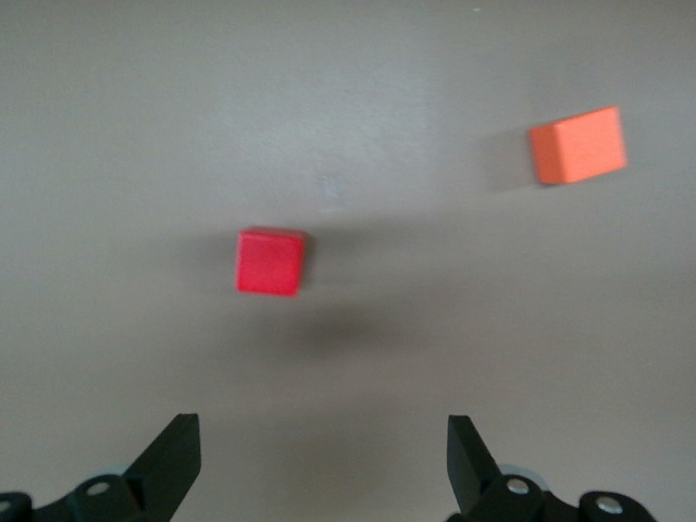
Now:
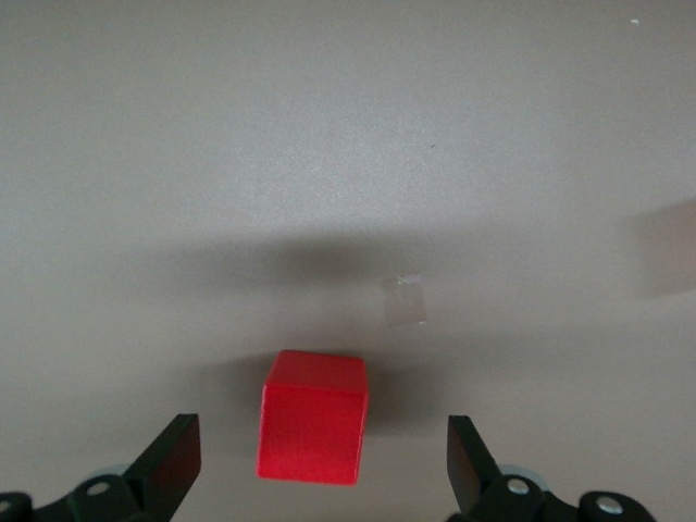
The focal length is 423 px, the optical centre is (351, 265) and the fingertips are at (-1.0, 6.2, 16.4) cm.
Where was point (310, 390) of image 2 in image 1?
[267, 236]
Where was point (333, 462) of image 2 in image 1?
[282, 280]
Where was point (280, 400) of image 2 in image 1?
[249, 243]
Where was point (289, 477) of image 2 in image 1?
[256, 290]
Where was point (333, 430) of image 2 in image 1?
[282, 260]
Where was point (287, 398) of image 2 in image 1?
[253, 241]
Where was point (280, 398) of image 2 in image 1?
[249, 241]
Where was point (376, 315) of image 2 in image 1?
[313, 204]
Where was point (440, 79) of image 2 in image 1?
[351, 46]
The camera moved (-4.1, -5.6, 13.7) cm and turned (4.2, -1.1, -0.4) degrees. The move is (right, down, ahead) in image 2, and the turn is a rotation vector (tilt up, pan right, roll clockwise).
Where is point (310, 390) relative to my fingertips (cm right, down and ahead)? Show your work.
In image 1: (267, 236)
Lens distortion: small
With the camera's turn undone = (267, 236) rotated by (-4.2, 1.1, 0.4) degrees = (276, 267)
Parallax in y = 267 − 390 = -123 px
Pixels from centre = 267 − 265 = 2 px
Depth = (focal length × move down − pixels from centre × move ahead) / parallax = (423 × (-5.6) − 2 × 13.7) / (-123) = (-2368.8 − 27.4) / (-123) = -2396.2 / (-123) = 19.5 cm
Right of the camera = (x − centre x) × depth / focal length = (310 − 351) × 19.5 / 423 = -1.9 cm
Down from the camera = (y − centre y) × depth / focal length = (390 − 265) × 19.5 / 423 = 5.8 cm
From the fingertips = (right, down, depth) − fingertips = (-1.9, 5.8, 19.5) − (-1.0, 6.2, 16.4) = (-0.9, -0.4, 3.1) cm
Between the fingers? no
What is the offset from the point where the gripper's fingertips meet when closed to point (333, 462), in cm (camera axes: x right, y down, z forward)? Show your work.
In image 1: (282, 280)
Lens distortion: small
With the camera's turn undone = (282, 280) rotated by (-4.2, 1.1, 0.4) degrees = (290, 311)
Parallax in y = 311 − 462 = -151 px
Pixels from centre = 311 − 265 = 46 px
Depth = (focal length × move down − pixels from centre × move ahead) / parallax = (423 × (-5.6) − 46 × 13.7) / (-151) = (-2368.8 − 630.2) / (-151) = -2999 / (-151) = 19.9 cm
Right of the camera = (x − centre x) × depth / focal length = (333 − 351) × 19.9 / 423 = -0.8 cm
Down from the camera = (y − centre y) × depth / focal length = (462 − 265) × 19.9 / 423 = 9.3 cm
From the fingertips = (right, down, depth) − fingertips = (-0.8, 9.3, 19.9) − (-1.0, 6.2, 16.4) = (0.2, 3.1, 3.5) cm
Between the fingers? no
